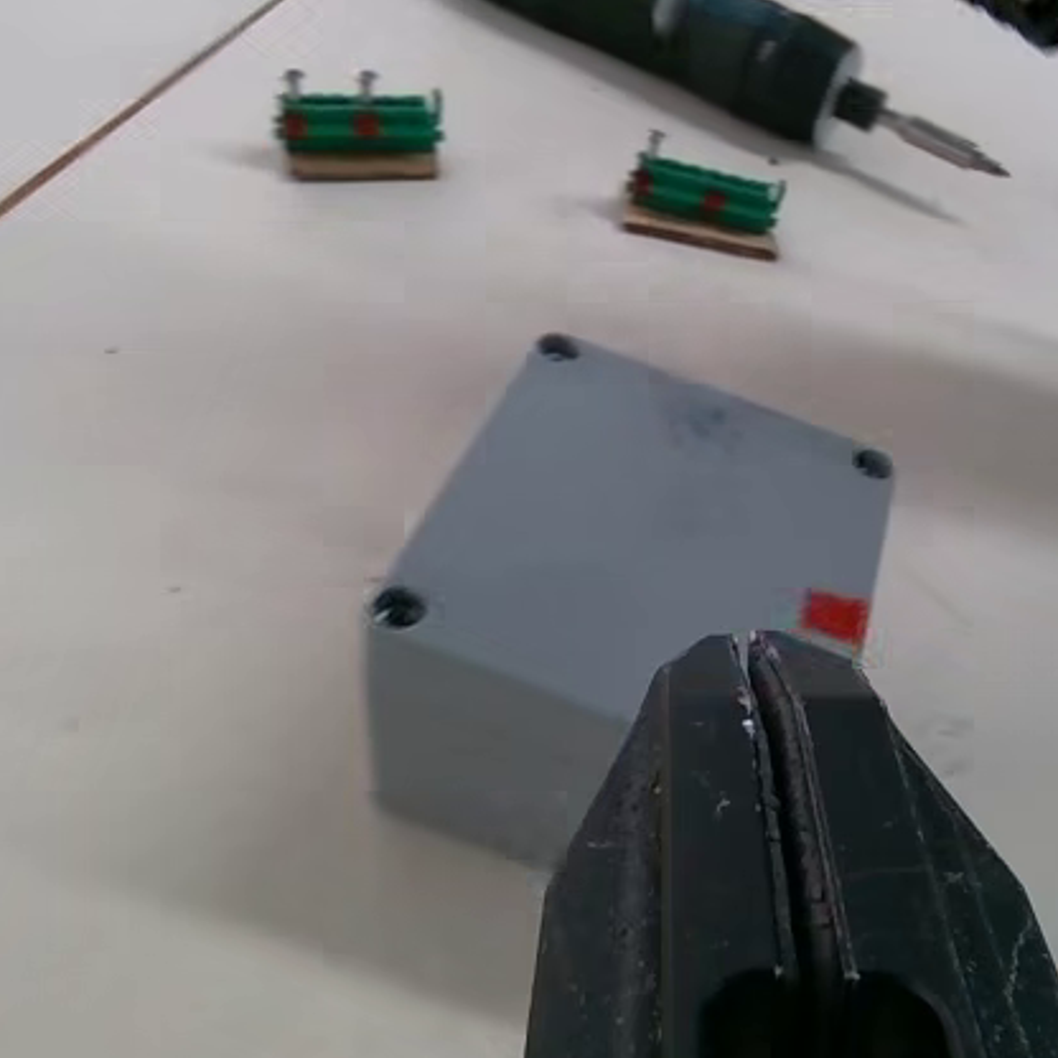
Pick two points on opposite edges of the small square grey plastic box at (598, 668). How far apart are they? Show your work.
Real size ≈ 9.1 cm
Edges: (525, 864), (706, 386)
Size in the image = √((706 − 525)² + (864 − 386)²) = 511 px
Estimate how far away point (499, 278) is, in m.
0.279
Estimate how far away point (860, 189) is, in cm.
35.8
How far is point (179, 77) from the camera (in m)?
0.305
